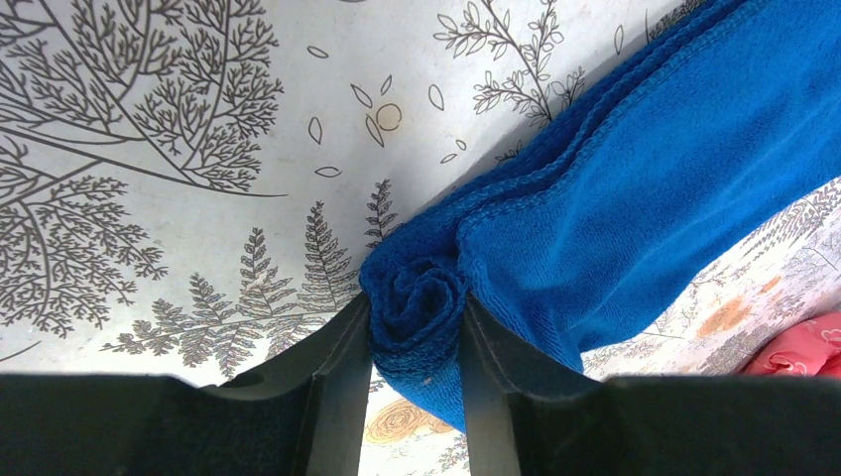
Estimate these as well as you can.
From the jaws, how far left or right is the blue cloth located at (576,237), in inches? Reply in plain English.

To line the gripper up with the blue cloth located at (576,237), it needs to move 2.4 in right.

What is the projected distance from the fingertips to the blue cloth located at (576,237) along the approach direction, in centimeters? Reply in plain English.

Along where the gripper points, the separation between its tips and the blue cloth located at (576,237) is 2.3 cm.

